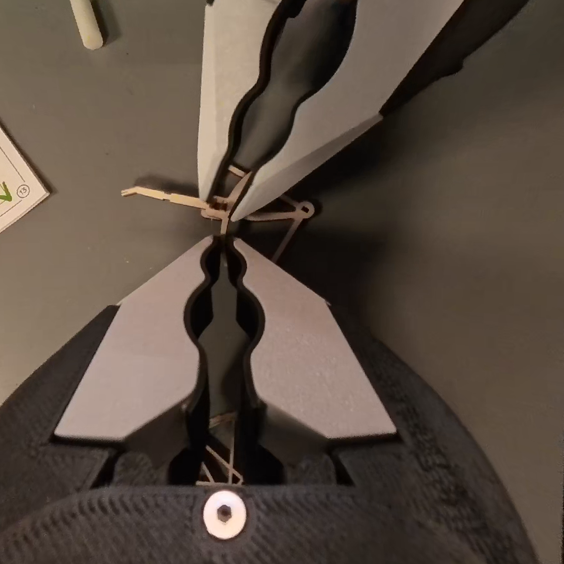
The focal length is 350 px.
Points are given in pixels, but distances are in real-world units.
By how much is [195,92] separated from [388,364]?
0.15 meters

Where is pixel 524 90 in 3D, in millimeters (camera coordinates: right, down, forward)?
(110, -89, 182)

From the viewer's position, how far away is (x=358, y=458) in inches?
2.54

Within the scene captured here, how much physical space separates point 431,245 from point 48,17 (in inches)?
8.56

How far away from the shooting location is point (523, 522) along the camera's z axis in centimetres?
14.8

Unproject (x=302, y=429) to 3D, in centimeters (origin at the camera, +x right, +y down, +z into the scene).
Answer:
(0.3, 2.8, 6.8)

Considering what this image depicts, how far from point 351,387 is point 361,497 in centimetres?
2.4

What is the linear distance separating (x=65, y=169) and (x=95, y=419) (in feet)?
0.44

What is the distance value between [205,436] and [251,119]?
0.14 m

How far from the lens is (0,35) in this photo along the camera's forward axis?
6.13 inches

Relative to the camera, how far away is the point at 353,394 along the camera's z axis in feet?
0.25

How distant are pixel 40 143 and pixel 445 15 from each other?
165 millimetres

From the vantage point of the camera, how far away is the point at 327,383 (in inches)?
3.03

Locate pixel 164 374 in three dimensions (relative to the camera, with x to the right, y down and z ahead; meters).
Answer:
(-0.026, 0.020, 0.074)

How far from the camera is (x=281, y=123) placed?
16.6 cm

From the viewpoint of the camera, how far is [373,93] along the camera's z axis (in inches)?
4.45

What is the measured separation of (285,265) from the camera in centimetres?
15.4

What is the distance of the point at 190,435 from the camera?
2.79 inches
